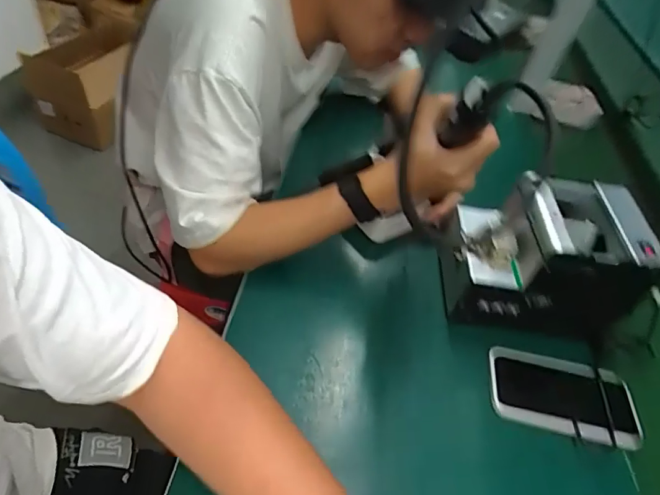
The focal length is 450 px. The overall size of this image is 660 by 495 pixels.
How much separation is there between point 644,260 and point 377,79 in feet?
1.74

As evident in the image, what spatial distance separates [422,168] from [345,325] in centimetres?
31.7

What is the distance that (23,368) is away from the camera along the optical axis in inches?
10.63

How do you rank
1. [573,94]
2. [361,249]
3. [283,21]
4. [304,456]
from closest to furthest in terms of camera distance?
[304,456], [283,21], [361,249], [573,94]

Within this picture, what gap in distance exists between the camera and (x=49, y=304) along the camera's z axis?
26.2 centimetres

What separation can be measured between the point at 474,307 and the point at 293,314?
273 millimetres

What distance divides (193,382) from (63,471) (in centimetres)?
26.8

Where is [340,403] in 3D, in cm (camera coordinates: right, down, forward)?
(1.0, 16.4, 47.1)

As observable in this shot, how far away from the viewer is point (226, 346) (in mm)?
373

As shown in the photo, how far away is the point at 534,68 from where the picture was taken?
909 mm

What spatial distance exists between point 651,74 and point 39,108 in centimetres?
208.0

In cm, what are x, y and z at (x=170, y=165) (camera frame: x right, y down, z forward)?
(-19.0, -9.6, 51.3)

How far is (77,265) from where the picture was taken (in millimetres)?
287

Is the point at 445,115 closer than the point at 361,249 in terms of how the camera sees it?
Yes

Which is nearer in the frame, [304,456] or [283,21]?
[304,456]

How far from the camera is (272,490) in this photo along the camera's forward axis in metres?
0.33

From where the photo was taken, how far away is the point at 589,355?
0.54 m

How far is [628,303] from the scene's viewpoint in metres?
0.49

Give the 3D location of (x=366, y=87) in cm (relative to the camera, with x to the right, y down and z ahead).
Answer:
(6.8, -30.5, 85.6)

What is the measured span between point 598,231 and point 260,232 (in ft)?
1.24

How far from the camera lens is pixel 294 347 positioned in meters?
0.70

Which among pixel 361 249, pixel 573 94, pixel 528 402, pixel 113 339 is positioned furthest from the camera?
pixel 573 94
